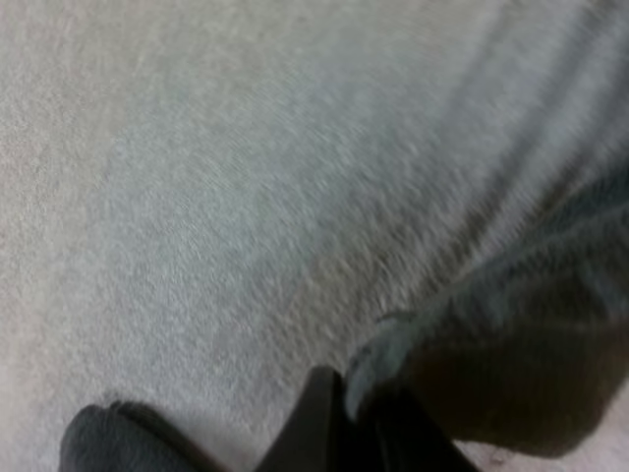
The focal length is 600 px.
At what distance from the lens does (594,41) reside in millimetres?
307

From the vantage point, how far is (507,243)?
324 mm

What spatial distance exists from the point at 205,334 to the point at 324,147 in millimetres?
141

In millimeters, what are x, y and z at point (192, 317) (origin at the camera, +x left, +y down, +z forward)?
(87, 45, 386)

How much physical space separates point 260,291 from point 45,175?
17.5cm

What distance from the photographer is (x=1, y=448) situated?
439 mm

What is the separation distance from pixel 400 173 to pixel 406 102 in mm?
39

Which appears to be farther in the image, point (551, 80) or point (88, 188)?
point (88, 188)

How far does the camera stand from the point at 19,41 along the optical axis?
41.3 cm

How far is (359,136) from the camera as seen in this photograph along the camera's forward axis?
346 millimetres

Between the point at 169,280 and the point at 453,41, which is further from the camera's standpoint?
the point at 169,280

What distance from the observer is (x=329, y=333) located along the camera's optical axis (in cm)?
35.8

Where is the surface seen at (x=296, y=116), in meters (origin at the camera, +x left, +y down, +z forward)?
(0.018, -0.078, 0.357)

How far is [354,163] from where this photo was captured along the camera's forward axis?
34.8 centimetres

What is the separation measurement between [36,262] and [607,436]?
0.374 metres

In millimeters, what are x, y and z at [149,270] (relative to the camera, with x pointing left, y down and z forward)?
(116, 16, 394)

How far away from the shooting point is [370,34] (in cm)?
34.1

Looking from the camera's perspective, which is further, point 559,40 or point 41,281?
point 41,281

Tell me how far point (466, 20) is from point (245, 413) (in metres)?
0.265

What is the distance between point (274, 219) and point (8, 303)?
0.699ft

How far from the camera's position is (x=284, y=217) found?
36.3 centimetres
